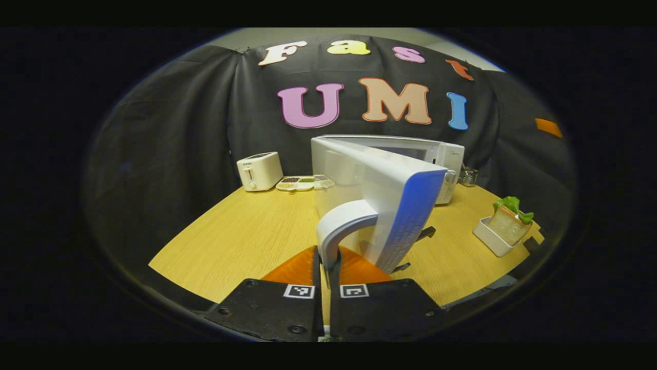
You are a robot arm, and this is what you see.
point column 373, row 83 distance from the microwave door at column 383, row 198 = 75.5 centimetres
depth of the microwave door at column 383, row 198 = 9.6 centimetres
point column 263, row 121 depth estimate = 66.8 centimetres
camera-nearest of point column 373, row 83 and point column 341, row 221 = point column 341, row 221
